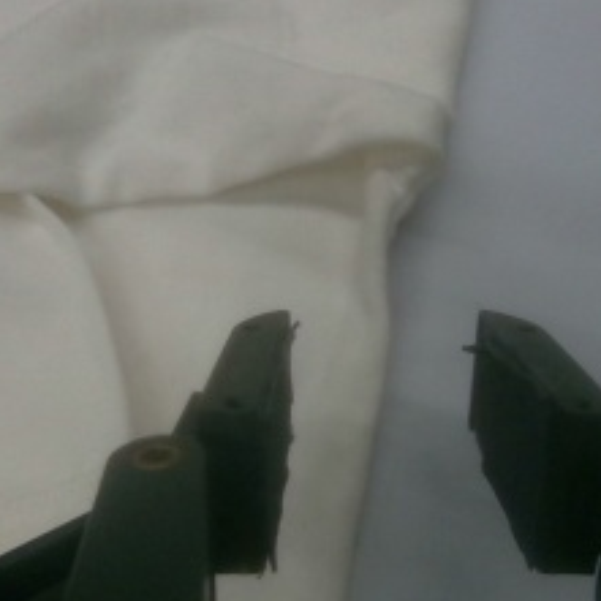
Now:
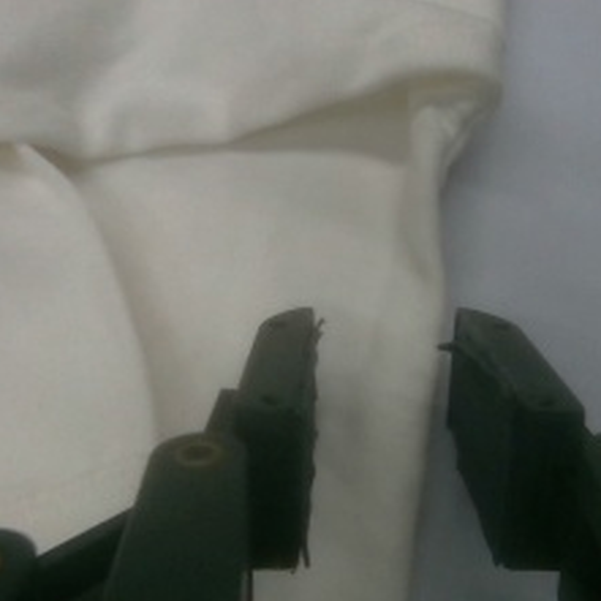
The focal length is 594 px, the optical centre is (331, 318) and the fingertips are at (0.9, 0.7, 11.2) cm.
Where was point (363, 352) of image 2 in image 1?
[315, 382]
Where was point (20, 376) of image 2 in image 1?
[9, 398]
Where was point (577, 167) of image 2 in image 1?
[513, 220]
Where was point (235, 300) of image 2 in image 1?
[208, 333]
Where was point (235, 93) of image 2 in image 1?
[216, 154]
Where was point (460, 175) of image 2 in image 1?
[409, 228]
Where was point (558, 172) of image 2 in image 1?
[496, 224]
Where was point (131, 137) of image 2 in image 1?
[124, 189]
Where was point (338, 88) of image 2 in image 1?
[305, 151]
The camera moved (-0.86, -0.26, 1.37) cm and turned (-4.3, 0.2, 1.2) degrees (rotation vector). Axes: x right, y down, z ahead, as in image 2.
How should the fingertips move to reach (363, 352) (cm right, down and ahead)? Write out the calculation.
Match in image 1: (315, 382)
Lens distortion: small
With the camera's turn undone = (315, 382) rotated by (4.3, -0.2, -1.2) degrees = (314, 338)
Shift in x = 314 - 363 = -49 px
Pixels from centre = 314 - 331 = -17 px
Depth = (focal length * move right - pixels from centre * move ahead) / shift = (594 * (-0.86) - (-17) * 1.37) / (-49) = (-510.84 - (-23.29)) / (-49) = -487.55 / (-49) = 10.0 cm
Right of the camera = (x - centre x) * depth / focal length = (363 - 331) * 10.0 / 594 = 0.5 cm
Down from the camera = (y - centre y) * depth / focal length = (352 - 318) * 10.0 / 594 = 0.6 cm
Offset = (right, down, depth) - fingertips = (0.5, 0.6, 10.0) - (0.9, 0.7, 11.2) = (-0.4, -0.1, -1.2) cm
Would closing now pinch that exact spot? yes
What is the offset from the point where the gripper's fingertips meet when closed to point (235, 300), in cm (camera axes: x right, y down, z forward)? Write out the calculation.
Match in image 1: (208, 333)
Lens distortion: small
With the camera's turn undone = (208, 333) rotated by (4.3, -0.2, -1.2) degrees = (206, 291)
Shift in x = 206 - 235 = -29 px
Pixels from centre = 206 - 331 = -125 px
Depth = (focal length * move right - pixels from centre * move ahead) / shift = (594 * (-0.86) - (-125) * 1.37) / (-29) = (-510.84 - (-171.25)) / (-29) = -339.59 / (-29) = 11.7 cm
Right of the camera = (x - centre x) * depth / focal length = (235 - 331) * 11.7 / 594 = -1.9 cm
Down from the camera = (y - centre y) * depth / focal length = (300 - 318) * 11.7 / 594 = -0.4 cm
Offset = (right, down, depth) - fingertips = (-1.9, -0.4, 11.7) - (0.9, 0.7, 11.2) = (-2.8, -1.1, 0.5) cm
Would closing now pinch that exact spot? maybe
